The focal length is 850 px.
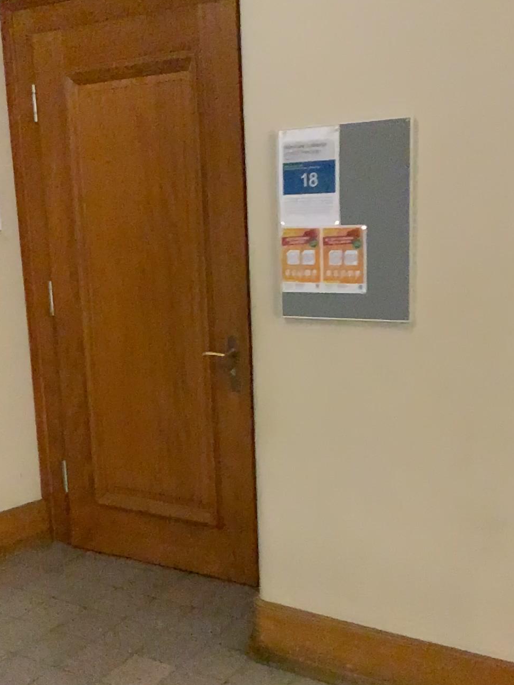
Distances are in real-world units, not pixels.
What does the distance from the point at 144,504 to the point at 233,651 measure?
0.97 m

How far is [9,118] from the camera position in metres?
3.87

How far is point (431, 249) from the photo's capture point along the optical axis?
2.49m

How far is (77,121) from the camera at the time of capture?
12.0 ft

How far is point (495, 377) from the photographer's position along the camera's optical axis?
96.3 inches

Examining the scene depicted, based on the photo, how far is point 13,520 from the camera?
13.2 feet

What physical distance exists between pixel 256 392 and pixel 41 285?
1519 mm

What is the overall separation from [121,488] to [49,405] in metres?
0.54

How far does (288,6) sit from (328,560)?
177cm

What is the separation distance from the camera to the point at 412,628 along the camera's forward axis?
2.71 metres

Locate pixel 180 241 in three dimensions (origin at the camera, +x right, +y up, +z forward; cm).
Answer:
(-31, 42, 350)

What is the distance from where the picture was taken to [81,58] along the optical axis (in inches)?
142

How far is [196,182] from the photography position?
3.42 m

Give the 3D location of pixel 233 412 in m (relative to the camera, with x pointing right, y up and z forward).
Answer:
(-0.10, -0.29, 3.52)

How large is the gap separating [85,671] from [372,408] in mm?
1366

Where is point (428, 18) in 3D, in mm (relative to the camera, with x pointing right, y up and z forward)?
(476, 902, 2380)

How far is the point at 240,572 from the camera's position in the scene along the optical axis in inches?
142

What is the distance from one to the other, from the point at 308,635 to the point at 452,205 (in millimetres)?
1516
